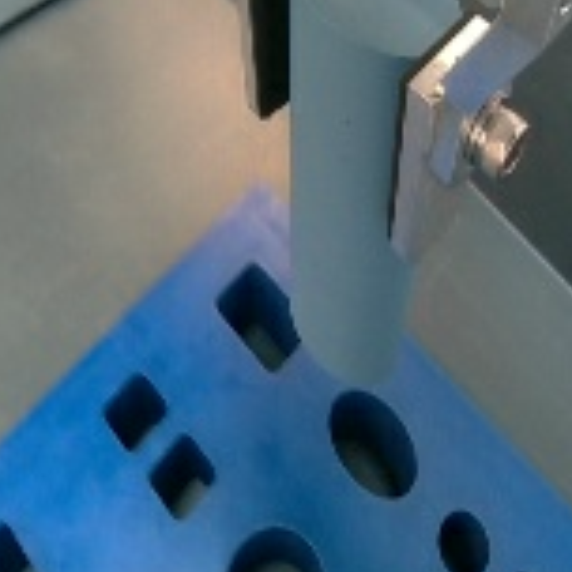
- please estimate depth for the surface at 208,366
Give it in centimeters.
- about 28.1 cm
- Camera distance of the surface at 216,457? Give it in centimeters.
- about 26.4 cm
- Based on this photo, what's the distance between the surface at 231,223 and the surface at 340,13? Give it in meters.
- about 0.200 m
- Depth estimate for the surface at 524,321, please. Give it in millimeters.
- about 351 mm
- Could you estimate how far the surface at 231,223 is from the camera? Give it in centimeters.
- about 31.4 cm
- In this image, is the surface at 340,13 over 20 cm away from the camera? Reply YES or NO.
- NO
